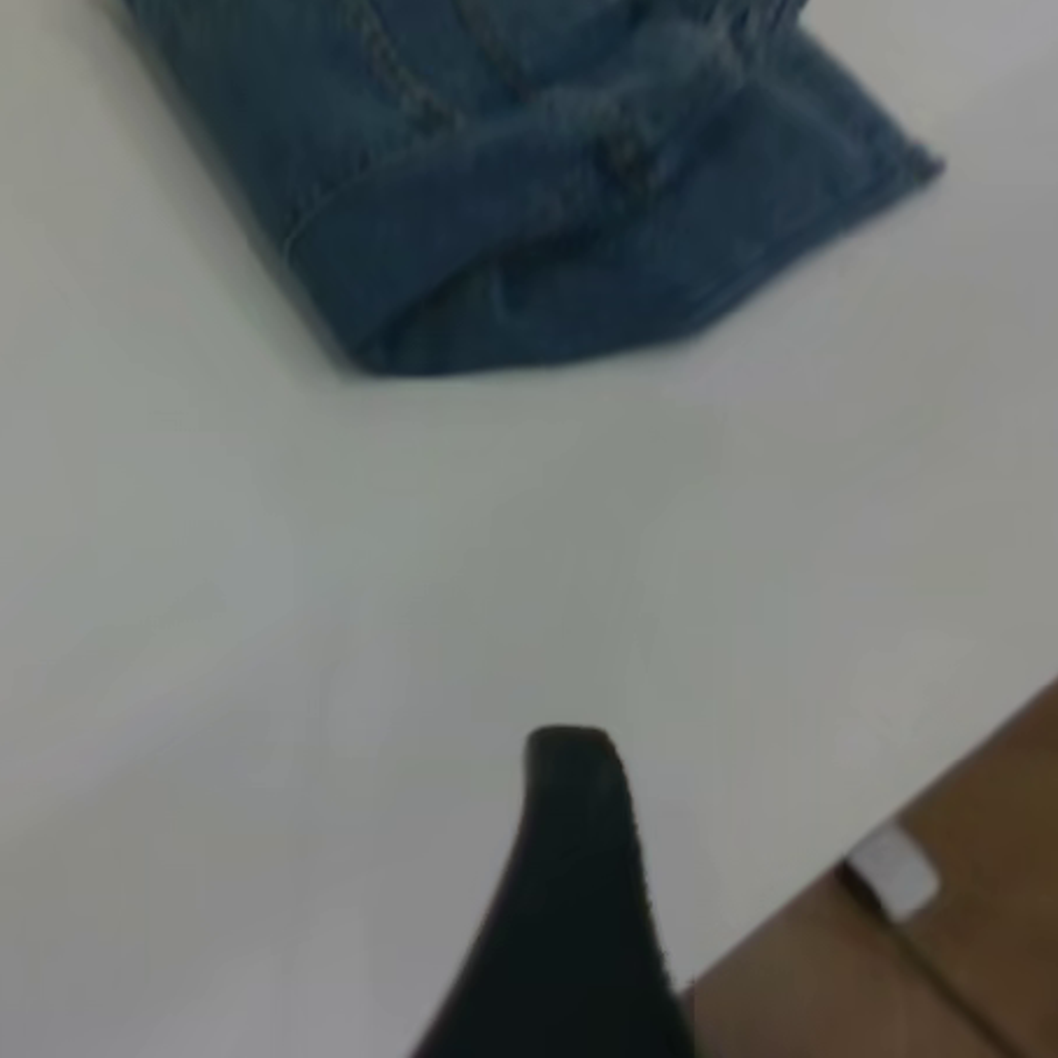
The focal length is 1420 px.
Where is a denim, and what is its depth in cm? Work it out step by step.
Position in the image: (513, 150)
Edges: (224, 157), (933, 157)
Span in pixels = 933 − 224 = 709 px
True span ≈ 29.5 cm
Depth = focal length × true span ÷ span in pixels = 1420 × 29.5 ÷ 709 = 59.1 cm
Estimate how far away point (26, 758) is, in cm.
46.0
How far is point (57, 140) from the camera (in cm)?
61.4
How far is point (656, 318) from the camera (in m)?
0.55
